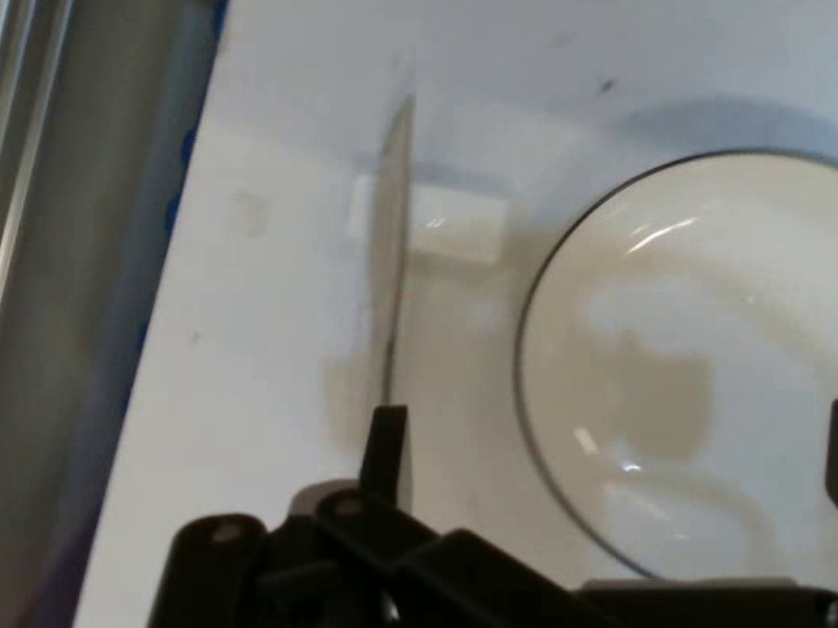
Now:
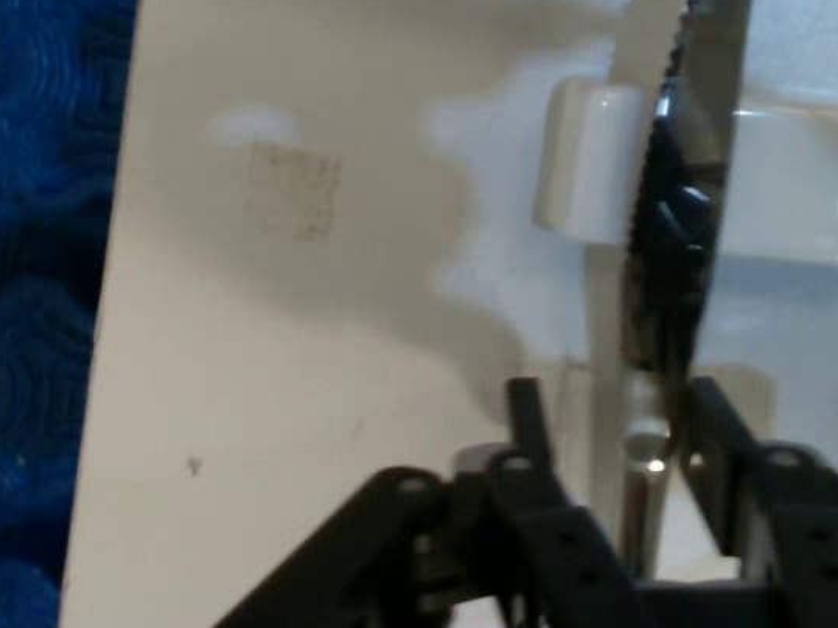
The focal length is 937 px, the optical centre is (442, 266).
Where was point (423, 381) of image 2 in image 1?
[295, 308]
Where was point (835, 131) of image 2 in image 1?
[469, 201]
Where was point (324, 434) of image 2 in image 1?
[250, 331]
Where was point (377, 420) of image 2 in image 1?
[273, 326]
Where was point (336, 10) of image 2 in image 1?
[273, 137]
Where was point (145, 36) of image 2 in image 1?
[198, 144]
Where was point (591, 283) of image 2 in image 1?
[371, 266]
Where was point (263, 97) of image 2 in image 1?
[241, 172]
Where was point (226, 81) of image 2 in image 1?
[227, 164]
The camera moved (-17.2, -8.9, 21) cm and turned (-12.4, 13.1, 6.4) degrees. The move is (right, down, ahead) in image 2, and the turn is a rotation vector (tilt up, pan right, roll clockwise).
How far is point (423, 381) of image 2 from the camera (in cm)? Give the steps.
Same point in image 1: (295, 308)
Lens distortion: small
With the camera's turn undone = (295, 308) rotated by (12.4, -13.1, -6.4) degrees = (54, 129)
Shift in x = 54 - 423 = -369 px
Pixels from centre = 54 - 442 = -388 px
Depth = (focal length * move right - pixels from centre * move ahead) / shift = (937 * (-17.2) - (-388) * 21) / (-369) = (-16116.4 - (-8148)) / (-369) = -7968.4 / (-369) = 21.6 cm
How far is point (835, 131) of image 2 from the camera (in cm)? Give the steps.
Same point in image 1: (469, 201)
Lens distortion: small
With the camera's turn undone = (469, 201) rotated by (12.4, -13.1, -6.4) degrees = (229, -4)
Shift in x = 229 - 835 = -606 px
Pixels from centre = 229 - 442 = -213 px
Depth = (focal length * move right - pixels from centre * move ahead) / shift = (937 * (-17.2) - (-213) * 21) / (-606) = (-16116.4 - (-4473)) / (-606) = -11643.4 / (-606) = 19.2 cm
